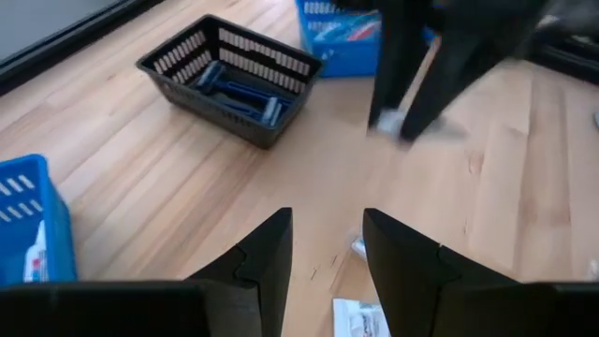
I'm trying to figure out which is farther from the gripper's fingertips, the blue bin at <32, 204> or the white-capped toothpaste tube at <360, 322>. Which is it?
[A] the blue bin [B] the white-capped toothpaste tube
A
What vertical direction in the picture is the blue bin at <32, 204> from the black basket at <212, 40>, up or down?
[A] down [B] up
A
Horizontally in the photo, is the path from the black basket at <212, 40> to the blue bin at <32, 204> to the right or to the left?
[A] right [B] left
B
